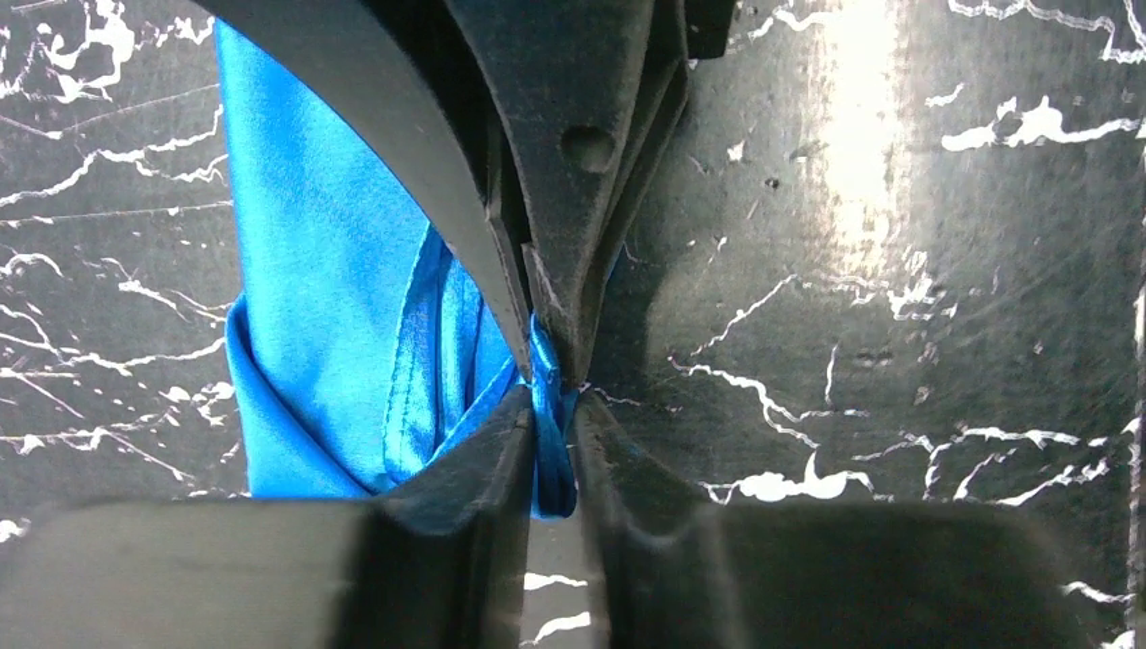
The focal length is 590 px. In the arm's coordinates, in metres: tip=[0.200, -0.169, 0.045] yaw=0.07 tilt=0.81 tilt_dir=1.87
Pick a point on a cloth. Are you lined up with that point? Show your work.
Cloth: at (376, 372)
Going straight down, the gripper lands at: (553, 399)
Offset right in the picture ≈ -0.062 m
Offset up in the picture ≈ 0.001 m
Picture right, in the arm's axes = (cos(yaw), sin(yaw)) = (cos(0.07), sin(0.07)) = (0.998, 0.070)
Picture up, in the arm's axes = (-sin(yaw), cos(yaw)) = (-0.070, 0.998)
Move = offset right × picture right + offset up × picture up = -0.062 × (0.998, 0.070) + 0.001 × (-0.070, 0.998) = (-0.062, -0.003) m
New position = tip + move = (0.200, -0.169) + (-0.062, -0.003) = (0.138, -0.172) m
Length of the move = √((-0.062)² + (-0.003)²) = 0.062 m
Lined up (within 0.02 m)? 0.062 ≥ 0.02, so no
